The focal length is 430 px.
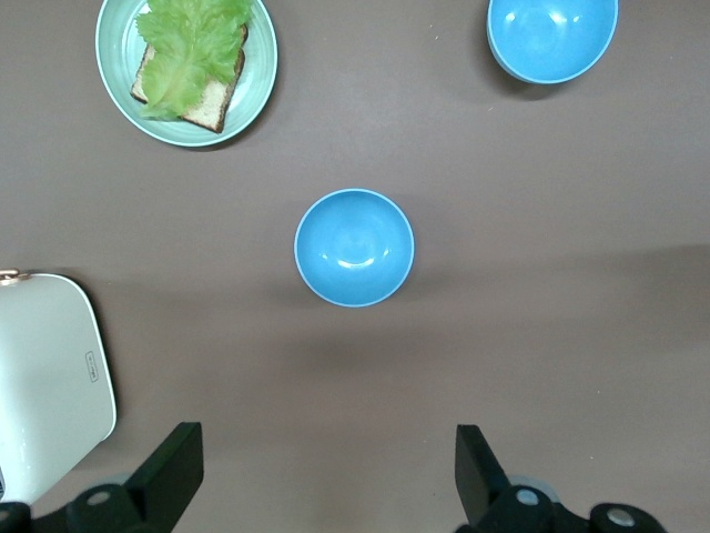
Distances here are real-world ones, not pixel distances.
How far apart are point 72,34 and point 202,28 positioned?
161 mm

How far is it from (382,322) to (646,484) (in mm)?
443

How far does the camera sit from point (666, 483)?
59.9 centimetres

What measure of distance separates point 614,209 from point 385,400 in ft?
1.24

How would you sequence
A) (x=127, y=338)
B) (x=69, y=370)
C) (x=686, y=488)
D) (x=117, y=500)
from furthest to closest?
1. (x=686, y=488)
2. (x=127, y=338)
3. (x=69, y=370)
4. (x=117, y=500)

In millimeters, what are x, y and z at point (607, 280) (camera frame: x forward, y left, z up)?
(547, -319, -12)

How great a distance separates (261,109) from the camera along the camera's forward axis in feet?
1.67

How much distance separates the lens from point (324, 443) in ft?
1.92

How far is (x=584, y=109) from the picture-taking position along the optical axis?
1.673ft

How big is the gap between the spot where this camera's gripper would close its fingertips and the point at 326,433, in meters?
0.45

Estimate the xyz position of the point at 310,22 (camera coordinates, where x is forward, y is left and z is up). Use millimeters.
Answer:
(492, 56, 286)

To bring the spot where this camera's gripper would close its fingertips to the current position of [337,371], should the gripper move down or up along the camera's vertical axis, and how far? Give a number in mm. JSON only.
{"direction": "down", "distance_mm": 69}

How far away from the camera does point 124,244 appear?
53.6 cm

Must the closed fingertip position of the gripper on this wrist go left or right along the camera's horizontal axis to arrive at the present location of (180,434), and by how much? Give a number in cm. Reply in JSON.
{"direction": "left", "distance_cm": 4.7}

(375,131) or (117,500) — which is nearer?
(117,500)

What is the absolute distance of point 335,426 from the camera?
581 millimetres

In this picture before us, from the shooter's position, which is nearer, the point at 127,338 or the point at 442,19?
the point at 442,19

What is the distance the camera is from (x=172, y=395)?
22.54 inches

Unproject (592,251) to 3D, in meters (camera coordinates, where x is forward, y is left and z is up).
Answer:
(0.540, -0.296, 0.025)

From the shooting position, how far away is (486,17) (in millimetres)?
491

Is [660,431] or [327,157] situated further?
[660,431]

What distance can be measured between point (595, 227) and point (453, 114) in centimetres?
22.6

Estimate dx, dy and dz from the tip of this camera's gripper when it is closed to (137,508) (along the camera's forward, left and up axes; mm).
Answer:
(-58, 45, 3)

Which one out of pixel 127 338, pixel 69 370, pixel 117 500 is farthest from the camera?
pixel 127 338

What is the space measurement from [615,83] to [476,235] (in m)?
0.24

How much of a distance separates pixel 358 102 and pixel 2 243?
18.78 inches

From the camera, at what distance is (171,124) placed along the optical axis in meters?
0.50
